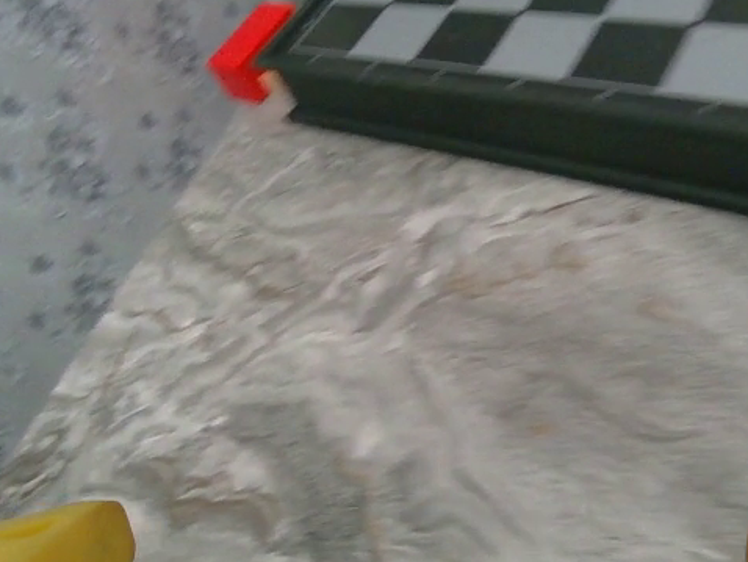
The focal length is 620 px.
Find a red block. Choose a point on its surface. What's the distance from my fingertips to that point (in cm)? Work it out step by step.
Where the fingertips would meet: at (437, 537), depth ≈ 9.3 cm
Red block: at (252, 54), depth ≈ 36.9 cm
Forward = object depth - fingertip depth = 36.9 - 9.3 = 27.6 cm
Right of the fingertips ≈ -10.7 cm
Down from the fingertips ≈ -18.7 cm
Straight-line distance = sqrt(forward^2 + right^2 + down^2) = sqrt(27.6^2 + (-10.7)^2 + (-18.7)^2) = 35.0 cm
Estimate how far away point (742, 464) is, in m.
0.195
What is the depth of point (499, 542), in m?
0.205
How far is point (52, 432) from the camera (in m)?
0.294
